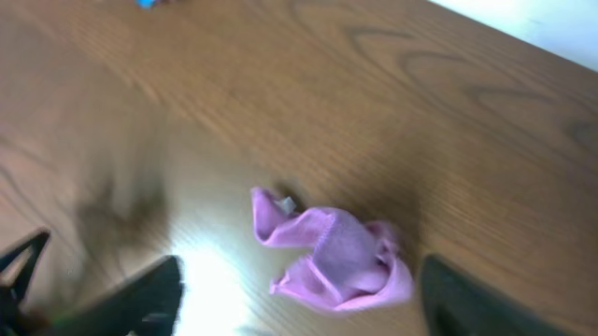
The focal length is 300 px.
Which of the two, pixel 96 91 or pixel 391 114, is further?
pixel 96 91

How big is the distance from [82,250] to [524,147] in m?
0.650

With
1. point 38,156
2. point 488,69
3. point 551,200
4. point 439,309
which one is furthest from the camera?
point 38,156

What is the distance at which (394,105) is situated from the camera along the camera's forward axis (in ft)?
1.429

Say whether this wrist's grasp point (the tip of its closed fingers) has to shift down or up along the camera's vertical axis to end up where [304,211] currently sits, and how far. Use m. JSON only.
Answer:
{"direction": "down", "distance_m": 0.027}

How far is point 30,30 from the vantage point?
54.9 centimetres

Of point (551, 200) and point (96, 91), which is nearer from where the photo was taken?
point (551, 200)

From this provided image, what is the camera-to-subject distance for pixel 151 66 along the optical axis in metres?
0.500

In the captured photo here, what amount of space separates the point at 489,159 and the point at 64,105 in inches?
26.25

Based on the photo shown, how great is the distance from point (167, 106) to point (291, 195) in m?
0.246

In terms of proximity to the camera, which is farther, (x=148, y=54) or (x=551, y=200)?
(x=148, y=54)

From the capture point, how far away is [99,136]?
0.489m

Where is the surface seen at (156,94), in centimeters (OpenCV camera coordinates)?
(-22.7, -11.7, 48.9)

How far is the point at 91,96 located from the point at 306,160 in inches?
15.00

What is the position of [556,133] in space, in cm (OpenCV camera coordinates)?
(34.7, -4.5, 40.0)

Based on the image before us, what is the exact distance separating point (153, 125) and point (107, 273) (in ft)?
0.760

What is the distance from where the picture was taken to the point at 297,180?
433 mm

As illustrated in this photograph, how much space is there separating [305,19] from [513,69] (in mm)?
313

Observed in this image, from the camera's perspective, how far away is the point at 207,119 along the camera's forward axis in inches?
18.48

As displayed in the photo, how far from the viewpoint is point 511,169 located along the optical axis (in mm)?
399

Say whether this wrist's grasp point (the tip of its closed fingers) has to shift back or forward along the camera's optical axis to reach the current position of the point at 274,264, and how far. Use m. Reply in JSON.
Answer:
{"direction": "forward", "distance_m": 0.321}

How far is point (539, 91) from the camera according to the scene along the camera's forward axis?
41.3cm

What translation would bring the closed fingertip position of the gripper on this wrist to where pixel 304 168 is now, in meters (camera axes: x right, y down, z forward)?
(0.012, -0.032, 0.340)

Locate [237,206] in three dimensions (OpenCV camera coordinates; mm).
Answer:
(-84, 58, 438)

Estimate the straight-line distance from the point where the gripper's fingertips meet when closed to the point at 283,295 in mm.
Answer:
342

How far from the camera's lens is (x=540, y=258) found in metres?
0.375

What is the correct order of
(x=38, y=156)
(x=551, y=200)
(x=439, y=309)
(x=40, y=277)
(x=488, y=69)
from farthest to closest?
(x=38, y=156)
(x=40, y=277)
(x=488, y=69)
(x=551, y=200)
(x=439, y=309)
